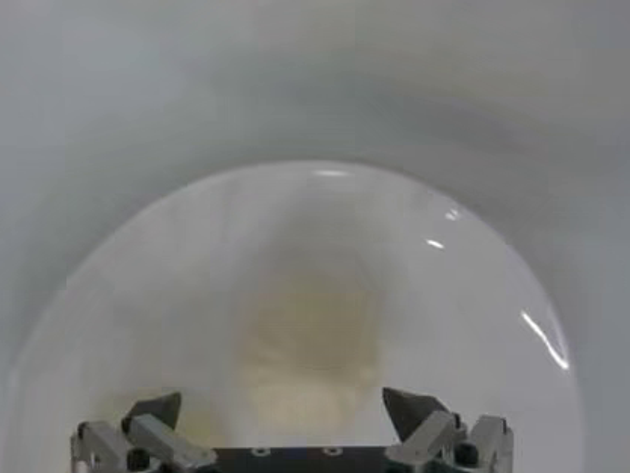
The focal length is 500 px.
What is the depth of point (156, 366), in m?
0.26
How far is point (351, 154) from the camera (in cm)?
27.2
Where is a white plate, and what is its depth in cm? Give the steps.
Location: (334, 236)
Edges: (20, 358), (568, 358)
Size in the image = 568 − 20 = 548 px
Actual size ≈ 29.4 cm
Distance = focal length × actual size ÷ size in the image = 500 × 29.4 ÷ 548 = 26.8 cm
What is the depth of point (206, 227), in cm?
24.8
